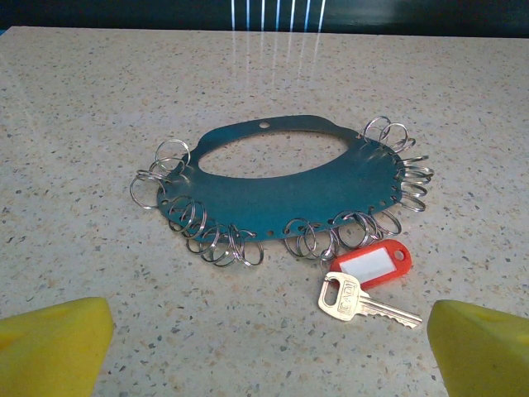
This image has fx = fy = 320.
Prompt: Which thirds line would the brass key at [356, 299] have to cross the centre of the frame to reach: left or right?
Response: left

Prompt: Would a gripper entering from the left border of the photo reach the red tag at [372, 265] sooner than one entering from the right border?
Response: no

